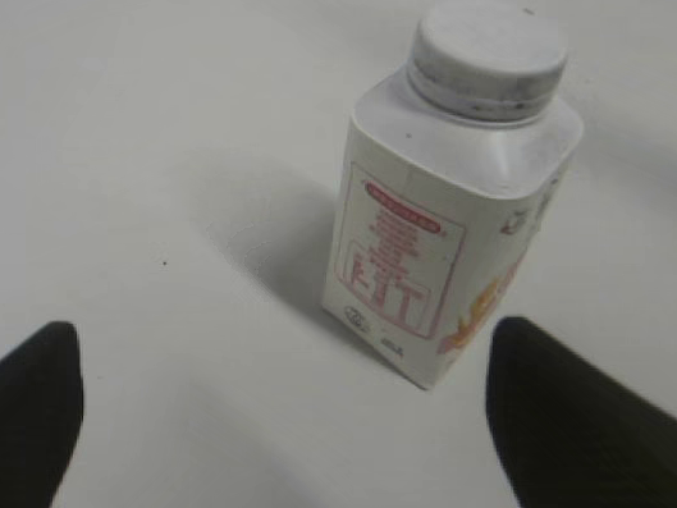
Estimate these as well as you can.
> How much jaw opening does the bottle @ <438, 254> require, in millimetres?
Around 63 millimetres across.
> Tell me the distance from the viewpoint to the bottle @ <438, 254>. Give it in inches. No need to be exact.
7 inches or so.
